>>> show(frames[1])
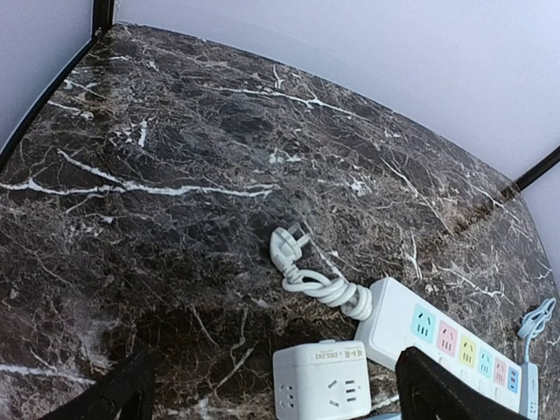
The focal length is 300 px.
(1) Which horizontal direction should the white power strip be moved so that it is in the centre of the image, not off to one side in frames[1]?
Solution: left
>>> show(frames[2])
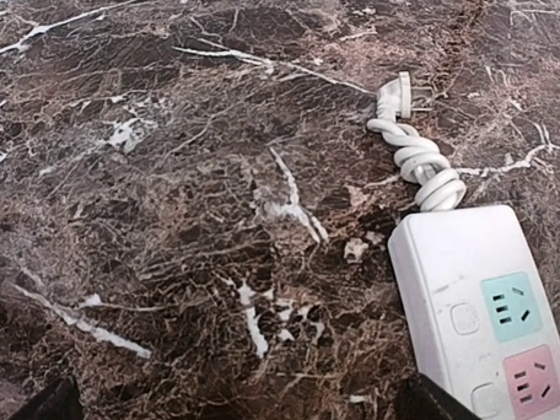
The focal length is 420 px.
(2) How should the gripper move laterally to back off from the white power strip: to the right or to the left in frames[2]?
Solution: left
